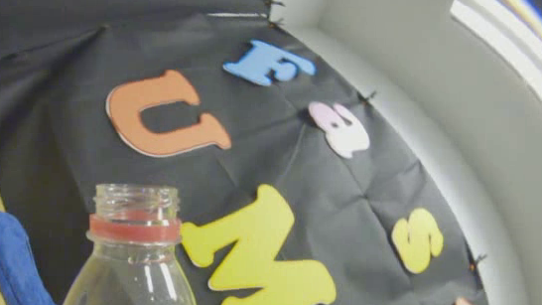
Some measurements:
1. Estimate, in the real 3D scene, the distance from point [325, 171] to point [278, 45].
They're about 0.792 metres apart.
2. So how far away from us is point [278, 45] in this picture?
Maybe 1.470 metres.
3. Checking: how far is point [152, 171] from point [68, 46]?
It's about 0.622 metres.
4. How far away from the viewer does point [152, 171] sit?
Looks like 0.745 metres.
